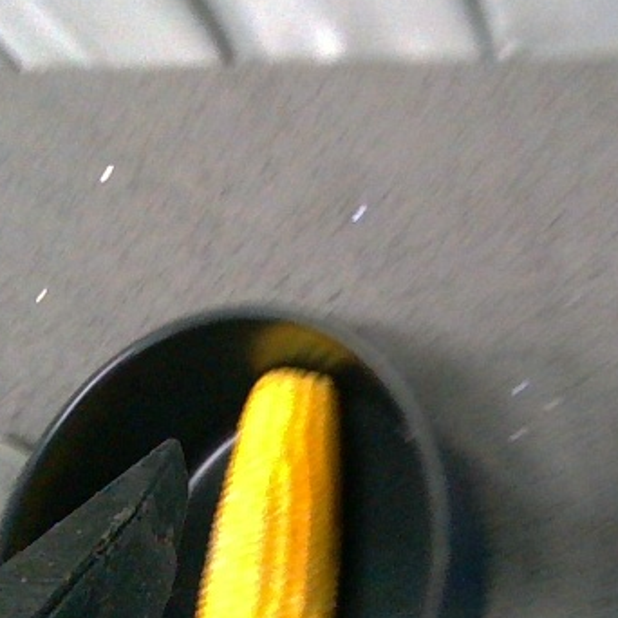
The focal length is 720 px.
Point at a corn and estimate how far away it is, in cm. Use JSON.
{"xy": [270, 559], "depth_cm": 27.7}
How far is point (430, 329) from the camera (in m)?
0.362
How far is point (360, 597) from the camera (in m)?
0.301
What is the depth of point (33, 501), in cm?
29.4
